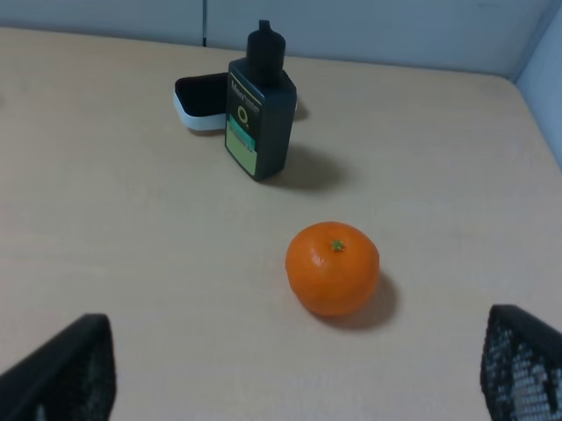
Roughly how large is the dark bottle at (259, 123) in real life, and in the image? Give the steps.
Physical size ≈ 14.7 cm
Opposite edges: (257, 180), (265, 20)
Apparent size = √((265 − 257)² + (180 − 20)²) = 160 px
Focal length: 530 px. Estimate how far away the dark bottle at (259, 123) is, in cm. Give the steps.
Depth = focal length × physical size / apparent size = 530 × 14.7 / 160 = 48.7 cm
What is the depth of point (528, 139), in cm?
62.9
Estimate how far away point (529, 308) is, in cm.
47.1
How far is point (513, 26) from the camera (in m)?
0.646
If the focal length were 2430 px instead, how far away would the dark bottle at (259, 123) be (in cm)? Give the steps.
Depth = focal length × physical size / apparent size = 2430 × 14.7 / 160 = 223.3 cm
